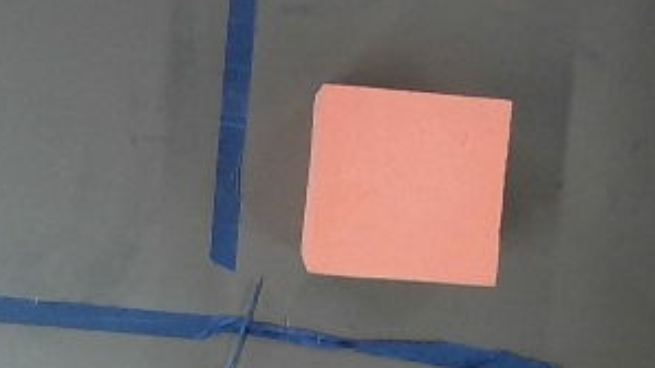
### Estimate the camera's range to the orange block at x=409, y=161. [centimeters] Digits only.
32.4

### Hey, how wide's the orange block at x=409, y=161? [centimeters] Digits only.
6.1

